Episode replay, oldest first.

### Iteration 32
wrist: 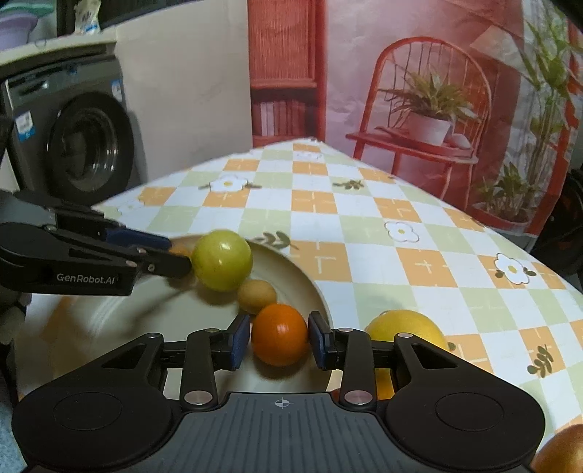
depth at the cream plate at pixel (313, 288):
18.7 centimetres.
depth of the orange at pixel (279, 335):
13.7 centimetres.

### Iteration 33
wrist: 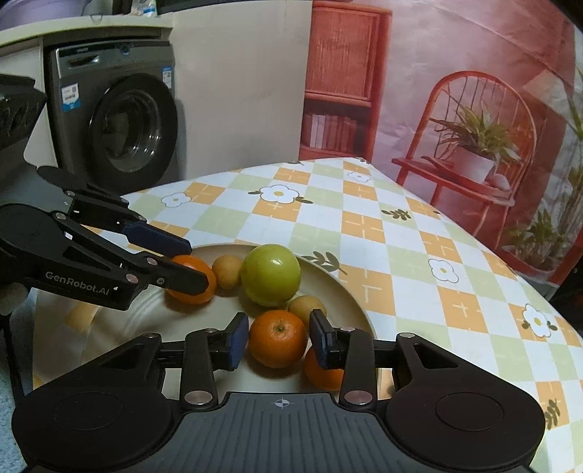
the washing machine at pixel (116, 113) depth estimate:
83.4 centimetres.
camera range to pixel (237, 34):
82.9 centimetres.

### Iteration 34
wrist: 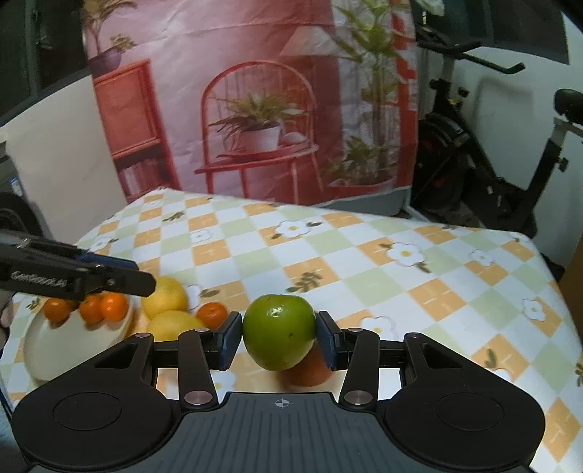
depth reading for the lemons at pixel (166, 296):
26.7 centimetres.
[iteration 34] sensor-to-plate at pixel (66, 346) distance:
26.3 centimetres.
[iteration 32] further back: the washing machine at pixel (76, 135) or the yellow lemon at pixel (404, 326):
The washing machine.
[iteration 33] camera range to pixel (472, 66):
45.6 centimetres.
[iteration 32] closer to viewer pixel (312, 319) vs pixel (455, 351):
Pixel (312, 319).
